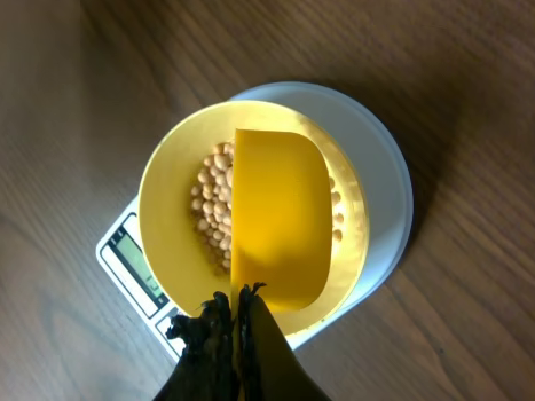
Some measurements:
Tip to tip, the scoop @ <281, 193> measures about 0.059 m.
In this photo, of the scale and the scoop @ <281, 193>, the one closer to the camera is the scoop.
The distance of the bowl @ <174, 251> from the scale @ <358, 131> is about 0.122 m.
